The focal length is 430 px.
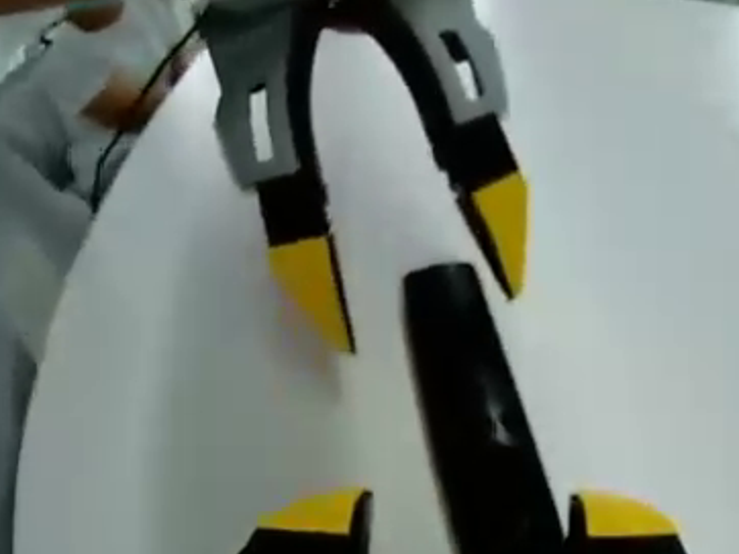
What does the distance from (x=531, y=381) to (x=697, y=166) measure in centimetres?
21.9

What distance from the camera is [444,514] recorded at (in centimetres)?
15.1

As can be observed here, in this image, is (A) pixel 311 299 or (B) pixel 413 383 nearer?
(A) pixel 311 299

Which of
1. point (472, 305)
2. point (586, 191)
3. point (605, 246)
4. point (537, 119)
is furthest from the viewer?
point (537, 119)

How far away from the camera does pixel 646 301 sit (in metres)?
0.19

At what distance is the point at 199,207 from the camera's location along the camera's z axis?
0.31 meters

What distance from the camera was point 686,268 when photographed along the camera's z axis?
0.19m

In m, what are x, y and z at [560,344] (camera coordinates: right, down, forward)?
(0.088, 0.032, 0.184)

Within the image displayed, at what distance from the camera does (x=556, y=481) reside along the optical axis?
0.15m

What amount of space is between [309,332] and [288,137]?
0.365 ft

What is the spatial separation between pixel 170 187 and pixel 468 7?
0.983 feet

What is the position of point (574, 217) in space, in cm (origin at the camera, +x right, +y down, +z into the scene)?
(11.9, -3.6, 23.1)

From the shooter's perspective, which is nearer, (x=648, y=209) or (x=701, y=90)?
(x=648, y=209)

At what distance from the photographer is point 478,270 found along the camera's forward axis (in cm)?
22.1

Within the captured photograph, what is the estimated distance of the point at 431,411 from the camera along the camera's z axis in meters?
0.17

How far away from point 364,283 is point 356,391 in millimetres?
62

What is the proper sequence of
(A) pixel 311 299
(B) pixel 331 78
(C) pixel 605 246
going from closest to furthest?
1. (A) pixel 311 299
2. (C) pixel 605 246
3. (B) pixel 331 78

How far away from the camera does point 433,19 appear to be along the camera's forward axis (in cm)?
12.6

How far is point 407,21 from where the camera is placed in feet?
0.41

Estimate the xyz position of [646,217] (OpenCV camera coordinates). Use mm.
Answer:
(165, -37, 220)

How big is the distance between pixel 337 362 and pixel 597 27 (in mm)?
520

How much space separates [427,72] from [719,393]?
0.19 metres

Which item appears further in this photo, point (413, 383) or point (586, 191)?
point (586, 191)
